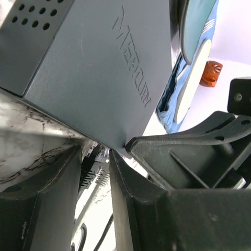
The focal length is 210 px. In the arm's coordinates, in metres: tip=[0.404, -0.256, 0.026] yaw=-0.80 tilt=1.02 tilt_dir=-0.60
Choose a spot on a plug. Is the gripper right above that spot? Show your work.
Plug: pixel (93, 175)
Where the gripper would land: (81, 149)
Error right in the image ≈ 0.001 m
Error up in the image ≈ -0.028 m
Image right, in the arm's axes = (cos(yaw), sin(yaw)) = (cos(-0.80), sin(-0.80)) = (0.697, -0.717)
Image up, in the arm's axes = (-sin(yaw), cos(yaw)) = (0.717, 0.697)
Move = error right · image right + error up · image up = 0.001 · (0.697, -0.717) + (-0.028) · (0.717, 0.697) = (-0.019, -0.020) m
Goal = tip + move = (0.404, -0.256) + (-0.019, -0.020) = (0.385, -0.276) m
Distance to move = √((-0.019)² + (-0.020)²) = 0.028 m
Lined up (within 0.02 m)? 0.028 ≥ 0.02, so no
